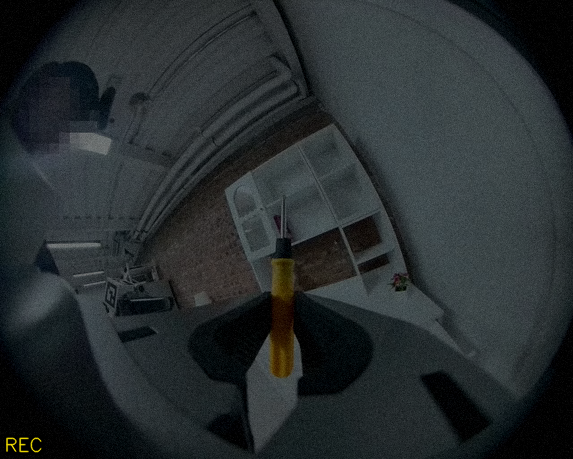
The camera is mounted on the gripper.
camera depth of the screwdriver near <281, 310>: 4 inches
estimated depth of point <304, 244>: 48 inches
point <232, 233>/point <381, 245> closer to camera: Point <381, 245>
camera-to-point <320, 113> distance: 45 inches
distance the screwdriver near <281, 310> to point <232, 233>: 60 inches
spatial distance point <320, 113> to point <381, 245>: 55 inches
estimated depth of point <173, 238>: 76 inches
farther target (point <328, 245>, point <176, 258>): Point <176, 258>
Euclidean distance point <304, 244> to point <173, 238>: 89 inches
